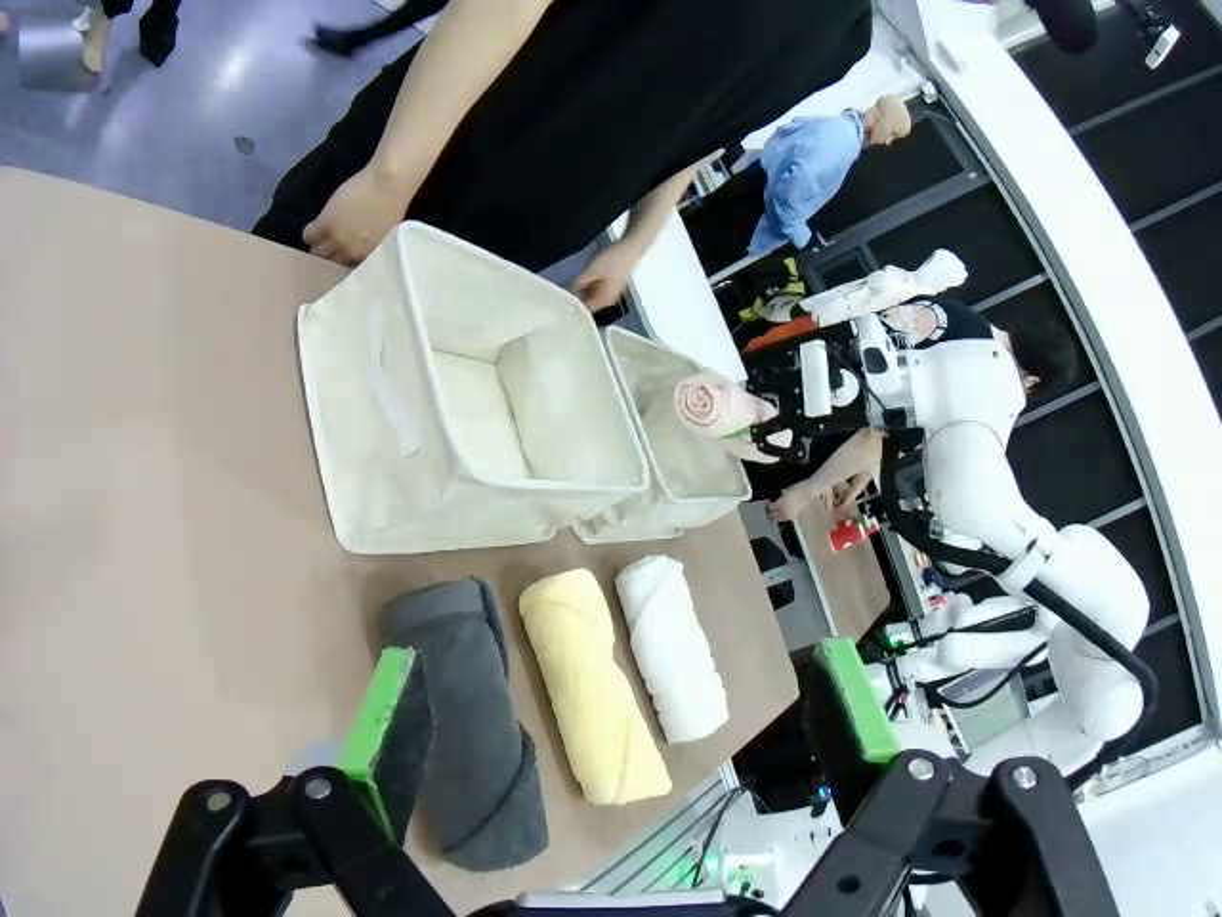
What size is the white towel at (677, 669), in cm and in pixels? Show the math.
True size ≈ 21.3 cm
Edges: (641, 561), (701, 738)
Size in the image = √((701 − 641)² + (738 − 561)²) = 187 px
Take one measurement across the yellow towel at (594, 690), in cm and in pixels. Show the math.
True size ≈ 6.8 cm
Edges: (553, 705), (625, 679)
Size in the image = √((625 − 553)² + (705 − 679)²) = 77 px
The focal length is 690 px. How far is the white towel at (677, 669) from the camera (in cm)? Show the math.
Distance from the camera = focal length × true size / size in the image = 690 × 21.3 / 187 = 78.6 cm
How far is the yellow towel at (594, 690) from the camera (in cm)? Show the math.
Distance from the camera = focal length × true size / size in the image = 690 × 6.8 / 77 = 60.9 cm
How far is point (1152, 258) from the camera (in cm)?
365.0
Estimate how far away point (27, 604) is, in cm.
26.7
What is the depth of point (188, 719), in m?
0.327
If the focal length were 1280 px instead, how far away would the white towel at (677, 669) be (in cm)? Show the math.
Distance from the camera = focal length × true size / size in the image = 1280 × 21.3 / 187 = 145.8 cm
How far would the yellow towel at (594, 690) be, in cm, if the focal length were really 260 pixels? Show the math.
Distance from the camera = focal length × true size / size in the image = 260 × 6.8 / 77 = 23.0 cm
